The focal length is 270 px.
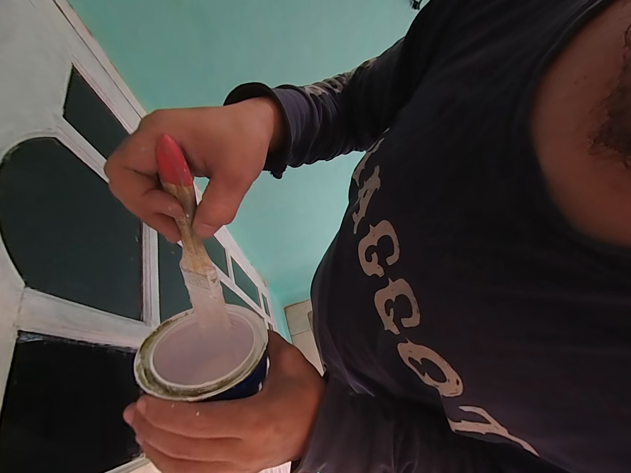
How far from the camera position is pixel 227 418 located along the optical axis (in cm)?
17.5

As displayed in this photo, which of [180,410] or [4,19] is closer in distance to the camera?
[180,410]

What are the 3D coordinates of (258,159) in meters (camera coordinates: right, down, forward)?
(-0.042, -0.056, 0.198)

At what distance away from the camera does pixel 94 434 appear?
12.20 inches

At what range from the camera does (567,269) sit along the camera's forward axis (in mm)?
125

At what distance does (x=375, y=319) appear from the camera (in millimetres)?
245

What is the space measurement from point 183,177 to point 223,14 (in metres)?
0.414

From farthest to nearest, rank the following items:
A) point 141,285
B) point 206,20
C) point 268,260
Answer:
point 268,260, point 206,20, point 141,285

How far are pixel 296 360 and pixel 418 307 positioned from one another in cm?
11.2

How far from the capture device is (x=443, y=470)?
0.215 metres

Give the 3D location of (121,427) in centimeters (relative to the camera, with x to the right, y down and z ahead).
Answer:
(-23.5, 23.2, 32.8)

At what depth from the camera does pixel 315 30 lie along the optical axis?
0.507m

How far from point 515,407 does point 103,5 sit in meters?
0.634

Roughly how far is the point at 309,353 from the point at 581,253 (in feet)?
6.301

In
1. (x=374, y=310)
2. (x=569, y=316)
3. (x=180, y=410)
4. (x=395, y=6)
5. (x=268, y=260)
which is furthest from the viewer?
(x=268, y=260)

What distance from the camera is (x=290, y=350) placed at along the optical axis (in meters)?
0.240

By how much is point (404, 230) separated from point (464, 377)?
0.103 meters

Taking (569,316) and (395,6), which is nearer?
(569,316)

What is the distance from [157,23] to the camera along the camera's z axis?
0.422 m

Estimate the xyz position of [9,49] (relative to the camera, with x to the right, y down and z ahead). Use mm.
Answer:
(-304, -185, 269)

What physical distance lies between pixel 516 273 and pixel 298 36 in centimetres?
55.9

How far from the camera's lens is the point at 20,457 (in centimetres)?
25.9

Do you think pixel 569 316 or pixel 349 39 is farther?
pixel 349 39
